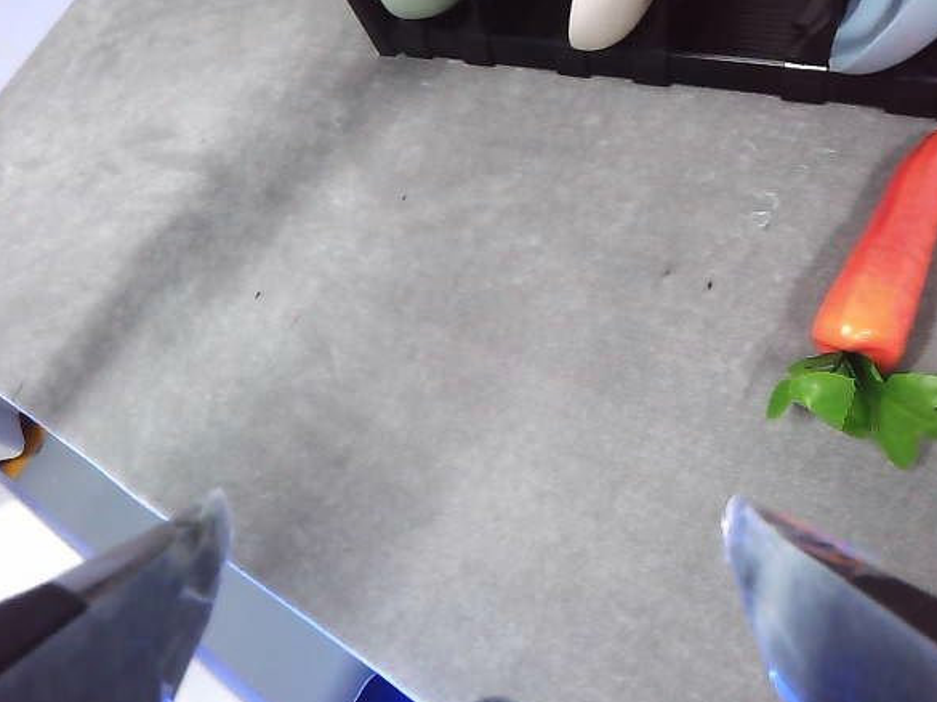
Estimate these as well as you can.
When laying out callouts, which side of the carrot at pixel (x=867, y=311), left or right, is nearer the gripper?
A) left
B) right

A)

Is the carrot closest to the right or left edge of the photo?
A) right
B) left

A)

